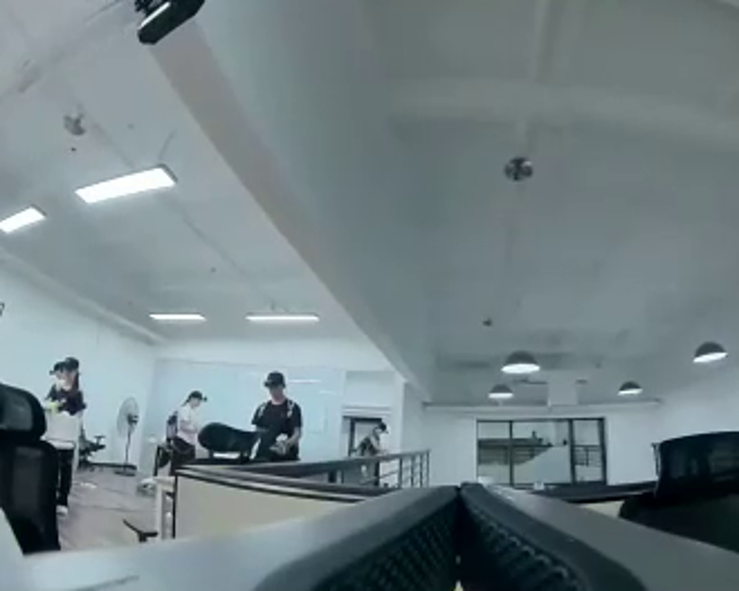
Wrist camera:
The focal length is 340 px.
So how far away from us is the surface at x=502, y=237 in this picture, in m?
3.58 metres
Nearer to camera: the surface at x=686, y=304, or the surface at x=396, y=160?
the surface at x=396, y=160
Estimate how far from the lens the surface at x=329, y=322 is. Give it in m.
6.01 metres
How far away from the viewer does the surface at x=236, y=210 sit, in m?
4.13 metres
